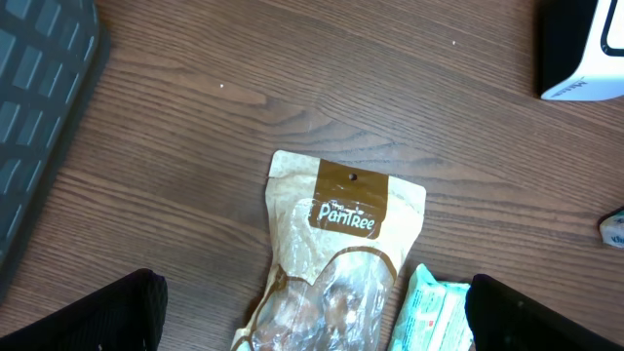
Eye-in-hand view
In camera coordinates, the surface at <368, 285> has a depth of 0.28 metres.
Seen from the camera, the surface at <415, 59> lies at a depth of 0.32 metres.
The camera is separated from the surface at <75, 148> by 0.29 metres.
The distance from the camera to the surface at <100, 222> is 0.29 metres.
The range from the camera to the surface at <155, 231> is 0.29 metres.
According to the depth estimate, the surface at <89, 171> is 0.29 metres from the camera.
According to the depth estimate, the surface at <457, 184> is 0.32 metres from the camera.
